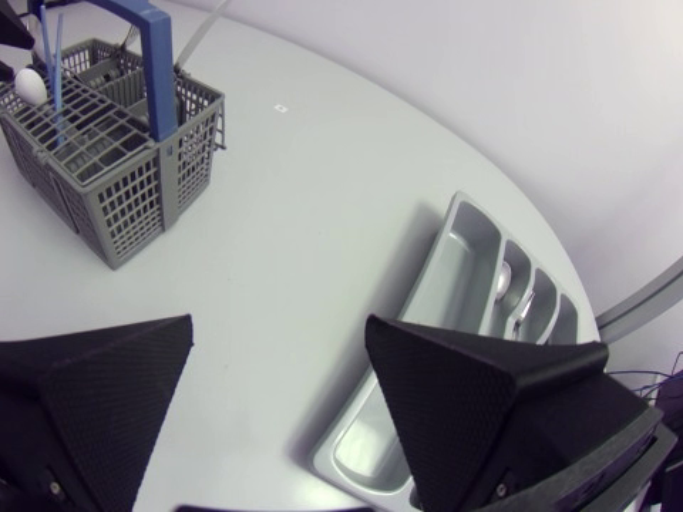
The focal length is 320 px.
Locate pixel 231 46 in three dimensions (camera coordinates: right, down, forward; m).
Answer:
(-0.200, -0.414, 0.511)

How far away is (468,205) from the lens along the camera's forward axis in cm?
39.8

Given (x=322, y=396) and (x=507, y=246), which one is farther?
(x=507, y=246)

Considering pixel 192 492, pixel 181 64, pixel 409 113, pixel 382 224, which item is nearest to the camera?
pixel 192 492

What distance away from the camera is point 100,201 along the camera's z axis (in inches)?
6.73

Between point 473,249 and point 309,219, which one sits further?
point 473,249

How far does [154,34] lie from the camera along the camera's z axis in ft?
0.408

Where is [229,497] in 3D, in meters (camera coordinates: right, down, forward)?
(-0.076, 0.191, 0.190)

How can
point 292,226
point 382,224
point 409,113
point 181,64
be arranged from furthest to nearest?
point 409,113 → point 382,224 → point 292,226 → point 181,64

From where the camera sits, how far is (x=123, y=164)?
165mm

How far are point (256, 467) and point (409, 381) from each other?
204 mm

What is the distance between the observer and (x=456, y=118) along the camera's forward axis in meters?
0.625

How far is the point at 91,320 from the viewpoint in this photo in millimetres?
210

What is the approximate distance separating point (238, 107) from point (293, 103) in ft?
0.309

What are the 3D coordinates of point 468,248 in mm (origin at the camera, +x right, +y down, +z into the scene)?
(181, -9, 434)

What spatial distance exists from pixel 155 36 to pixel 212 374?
0.247 meters

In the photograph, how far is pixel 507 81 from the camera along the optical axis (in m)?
0.520

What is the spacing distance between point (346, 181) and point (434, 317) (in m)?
0.202

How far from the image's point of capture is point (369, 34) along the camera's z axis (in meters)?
0.556

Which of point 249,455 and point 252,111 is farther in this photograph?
point 252,111

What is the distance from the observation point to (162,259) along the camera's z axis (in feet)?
0.869

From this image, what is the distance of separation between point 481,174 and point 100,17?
36.76 inches

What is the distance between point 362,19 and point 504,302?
583 mm
